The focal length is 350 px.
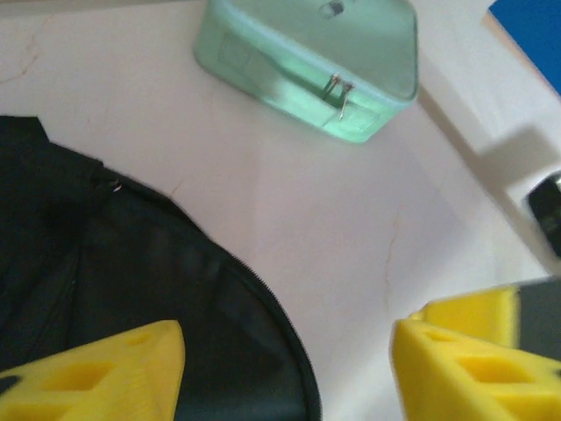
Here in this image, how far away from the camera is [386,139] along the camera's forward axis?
1.587 feet

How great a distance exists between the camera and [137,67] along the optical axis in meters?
0.358

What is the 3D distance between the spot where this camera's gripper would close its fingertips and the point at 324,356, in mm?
251

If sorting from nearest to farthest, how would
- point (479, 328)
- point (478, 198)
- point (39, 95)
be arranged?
point (479, 328)
point (39, 95)
point (478, 198)

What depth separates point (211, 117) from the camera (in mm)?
372

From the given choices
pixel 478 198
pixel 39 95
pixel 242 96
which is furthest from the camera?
pixel 478 198

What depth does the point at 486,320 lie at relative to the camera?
126 millimetres

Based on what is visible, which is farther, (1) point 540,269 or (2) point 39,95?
(1) point 540,269

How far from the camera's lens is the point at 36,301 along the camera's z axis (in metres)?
0.201

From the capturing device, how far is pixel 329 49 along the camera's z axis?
35.9 centimetres

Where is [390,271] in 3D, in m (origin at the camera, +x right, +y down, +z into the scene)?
(0.124, 0.072, 0.392)

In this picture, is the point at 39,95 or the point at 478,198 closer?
the point at 39,95

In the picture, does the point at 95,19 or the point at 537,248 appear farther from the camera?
the point at 537,248

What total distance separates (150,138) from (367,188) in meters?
0.258

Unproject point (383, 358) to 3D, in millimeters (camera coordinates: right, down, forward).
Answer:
(103, 151, 345)

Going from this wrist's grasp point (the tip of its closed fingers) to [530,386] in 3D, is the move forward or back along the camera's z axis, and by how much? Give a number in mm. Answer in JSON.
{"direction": "back", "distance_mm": 34}

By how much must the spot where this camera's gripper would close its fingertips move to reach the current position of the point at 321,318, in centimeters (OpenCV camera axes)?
(3.7, 7.2, 24.0)

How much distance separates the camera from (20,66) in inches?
12.06

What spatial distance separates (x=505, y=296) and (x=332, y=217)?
10.48 inches

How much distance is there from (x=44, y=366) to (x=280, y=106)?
36.8 centimetres

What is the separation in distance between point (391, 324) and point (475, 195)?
278 mm

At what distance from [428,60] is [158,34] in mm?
448

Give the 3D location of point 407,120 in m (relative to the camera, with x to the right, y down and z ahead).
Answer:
(0.192, -0.134, 0.525)

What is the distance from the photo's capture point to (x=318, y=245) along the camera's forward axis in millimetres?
365

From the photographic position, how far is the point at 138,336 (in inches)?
3.26

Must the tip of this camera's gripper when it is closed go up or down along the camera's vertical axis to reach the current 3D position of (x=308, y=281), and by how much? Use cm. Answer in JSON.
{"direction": "down", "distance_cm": 3.8}

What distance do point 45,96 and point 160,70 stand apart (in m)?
0.114
